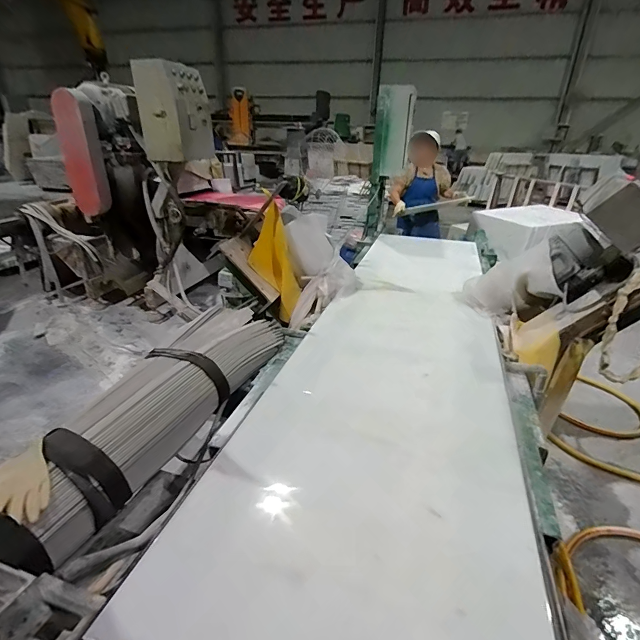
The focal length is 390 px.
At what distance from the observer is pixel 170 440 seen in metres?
1.000

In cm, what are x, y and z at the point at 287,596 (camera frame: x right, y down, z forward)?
(-4.8, 41.7, 58.3)

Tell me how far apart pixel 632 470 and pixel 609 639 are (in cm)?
80.7

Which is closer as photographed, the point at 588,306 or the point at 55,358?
the point at 588,306

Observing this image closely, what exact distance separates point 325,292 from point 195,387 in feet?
2.139

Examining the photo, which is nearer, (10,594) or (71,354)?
(10,594)

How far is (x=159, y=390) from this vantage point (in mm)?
1058

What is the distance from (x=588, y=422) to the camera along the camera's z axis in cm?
198.2

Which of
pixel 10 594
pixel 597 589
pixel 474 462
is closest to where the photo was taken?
pixel 10 594

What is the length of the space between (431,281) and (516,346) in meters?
0.526

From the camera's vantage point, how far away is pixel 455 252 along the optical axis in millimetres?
2063

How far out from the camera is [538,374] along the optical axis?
1190 mm

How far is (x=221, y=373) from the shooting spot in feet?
3.883

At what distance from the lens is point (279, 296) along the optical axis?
60.57 inches

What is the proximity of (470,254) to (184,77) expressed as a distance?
188.4 centimetres

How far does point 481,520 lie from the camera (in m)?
0.699

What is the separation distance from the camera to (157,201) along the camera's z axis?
2639 mm

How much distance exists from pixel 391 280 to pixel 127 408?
46.29 inches

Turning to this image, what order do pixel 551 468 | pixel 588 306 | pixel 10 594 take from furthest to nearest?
1. pixel 551 468
2. pixel 588 306
3. pixel 10 594

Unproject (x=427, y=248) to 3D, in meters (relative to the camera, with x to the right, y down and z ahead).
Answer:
(0.584, -0.391, 2.112)

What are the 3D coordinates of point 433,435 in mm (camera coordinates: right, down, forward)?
(259, 264, 886)

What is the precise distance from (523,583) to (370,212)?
2131mm

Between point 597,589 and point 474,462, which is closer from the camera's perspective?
point 474,462
